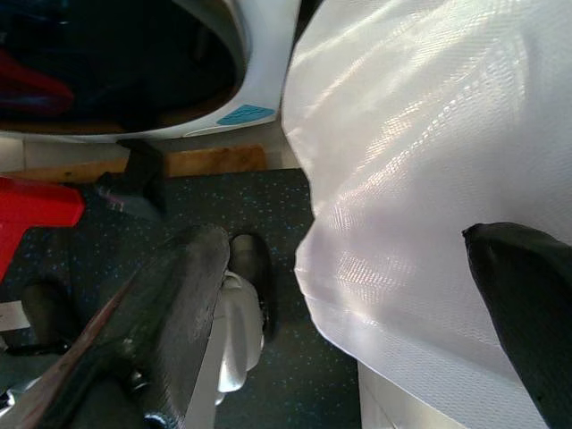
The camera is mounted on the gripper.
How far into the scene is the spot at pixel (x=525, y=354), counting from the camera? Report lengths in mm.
77 mm.
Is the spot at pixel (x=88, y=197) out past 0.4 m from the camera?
Yes.
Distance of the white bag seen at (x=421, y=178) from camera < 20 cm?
Yes.
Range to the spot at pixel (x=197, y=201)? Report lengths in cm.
62.5 cm.
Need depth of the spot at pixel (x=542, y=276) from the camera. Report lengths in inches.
2.8 in.
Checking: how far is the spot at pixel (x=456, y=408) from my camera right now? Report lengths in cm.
10.9 cm.
